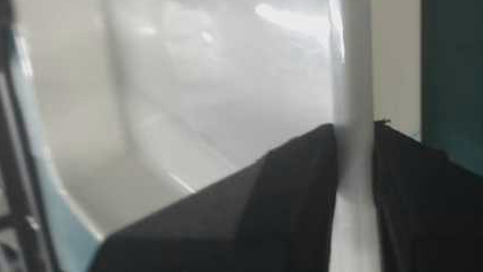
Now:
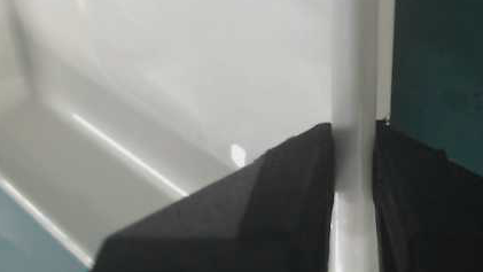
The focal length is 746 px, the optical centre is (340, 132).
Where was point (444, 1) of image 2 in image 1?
out of view
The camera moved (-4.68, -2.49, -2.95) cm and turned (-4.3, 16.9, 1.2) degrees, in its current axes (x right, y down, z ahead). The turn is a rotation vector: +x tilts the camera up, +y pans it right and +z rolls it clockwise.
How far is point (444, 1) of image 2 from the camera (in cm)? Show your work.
In image 1: out of view, so can't triangulate
Depth by eye ≈ 18.7 cm
